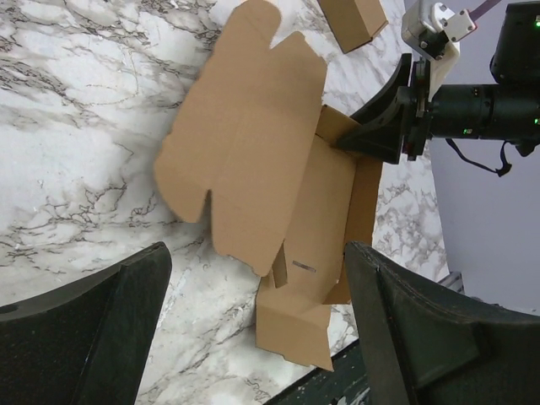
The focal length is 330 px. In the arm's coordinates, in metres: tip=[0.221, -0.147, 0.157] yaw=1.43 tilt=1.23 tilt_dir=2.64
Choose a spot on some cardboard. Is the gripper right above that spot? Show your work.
Cardboard: at (291, 197)
Where the gripper would land: (125, 260)
Gap right in the picture ≈ 0.126 m
Gap up in the picture ≈ 0.059 m
Picture right, in the arm's axes = (cos(yaw), sin(yaw)) = (cos(1.43), sin(1.43)) = (0.140, 0.990)
Picture up, in the arm's axes = (-sin(yaw), cos(yaw)) = (-0.990, 0.140)
Move = gap right · picture right + gap up · picture up = 0.126 · (0.140, 0.990) + 0.059 · (-0.990, 0.140) = (-0.041, 0.133) m
New position = tip + move = (0.221, -0.147) + (-0.041, 0.133) = (0.180, -0.014) m
Distance to move = √((-0.041)² + 0.133²) = 0.139 m
Lined up (within 0.02 m)? 0.139 ≥ 0.02, so no
